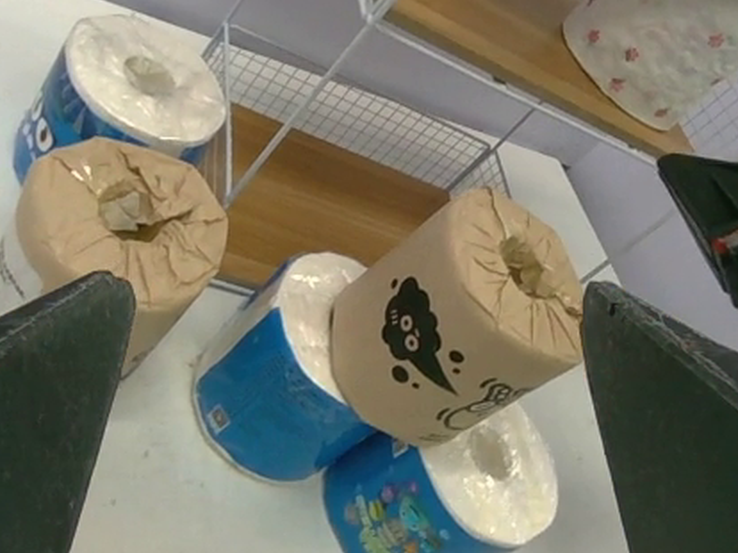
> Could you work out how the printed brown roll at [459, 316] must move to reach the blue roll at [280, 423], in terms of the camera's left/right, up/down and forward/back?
9.4 centimeters to the left, then 7.2 centimeters down, then 7.8 centimeters forward
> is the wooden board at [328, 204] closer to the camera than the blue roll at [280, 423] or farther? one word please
Farther
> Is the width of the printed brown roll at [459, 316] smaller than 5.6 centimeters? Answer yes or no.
No
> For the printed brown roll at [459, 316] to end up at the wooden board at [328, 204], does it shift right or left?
Left
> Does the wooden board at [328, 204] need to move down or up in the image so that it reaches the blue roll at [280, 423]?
Down
